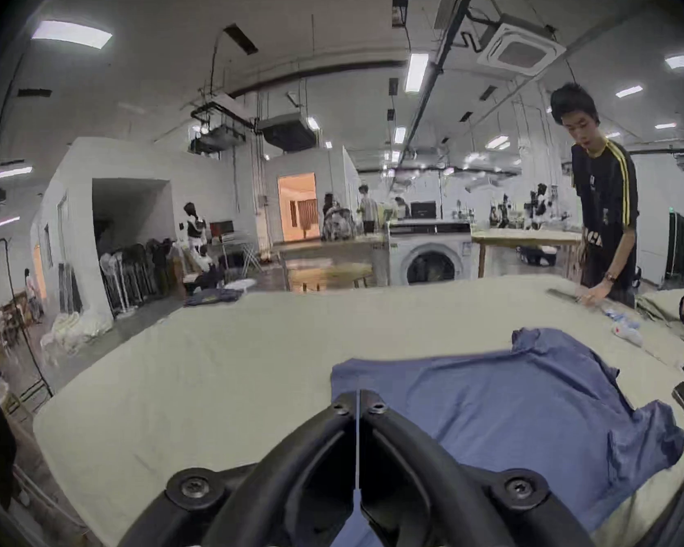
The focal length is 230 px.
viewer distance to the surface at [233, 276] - 475 cm
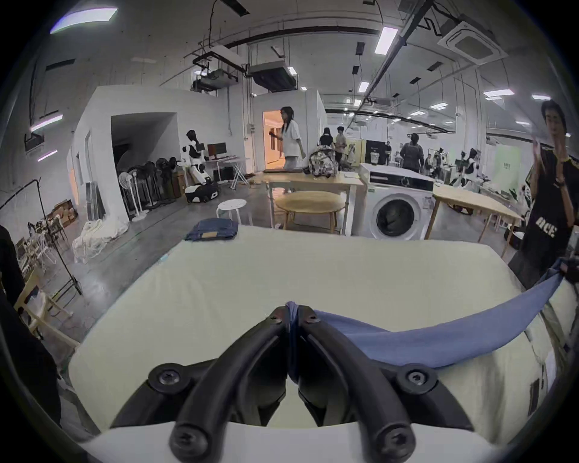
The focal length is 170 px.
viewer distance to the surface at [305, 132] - 530 cm
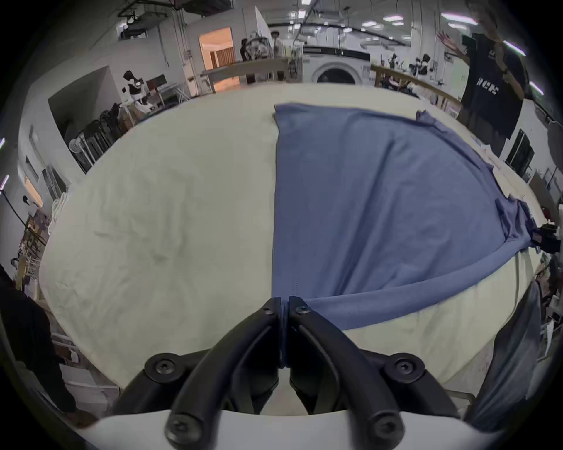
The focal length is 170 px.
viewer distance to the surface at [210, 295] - 15 cm
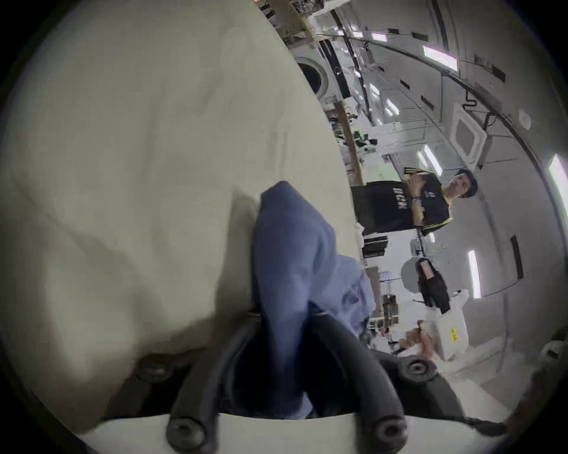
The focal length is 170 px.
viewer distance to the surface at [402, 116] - 496 cm
